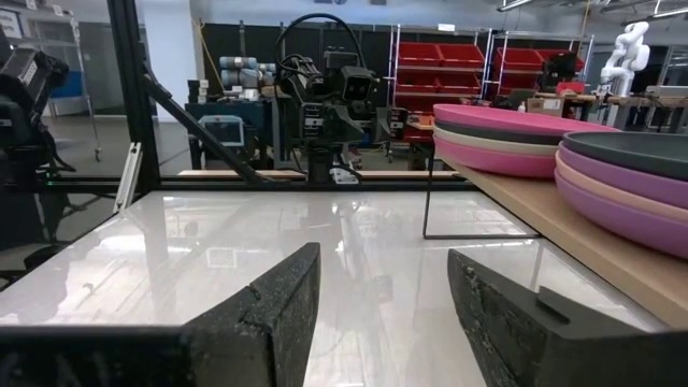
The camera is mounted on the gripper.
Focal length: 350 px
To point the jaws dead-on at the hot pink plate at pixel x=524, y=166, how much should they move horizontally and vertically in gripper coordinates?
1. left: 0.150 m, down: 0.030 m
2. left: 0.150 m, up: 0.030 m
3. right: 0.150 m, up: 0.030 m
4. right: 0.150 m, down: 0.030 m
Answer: 4
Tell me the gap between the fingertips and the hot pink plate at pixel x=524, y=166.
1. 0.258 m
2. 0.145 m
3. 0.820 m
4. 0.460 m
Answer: 1
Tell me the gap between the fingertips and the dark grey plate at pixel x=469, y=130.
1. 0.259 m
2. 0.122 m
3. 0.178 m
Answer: 1
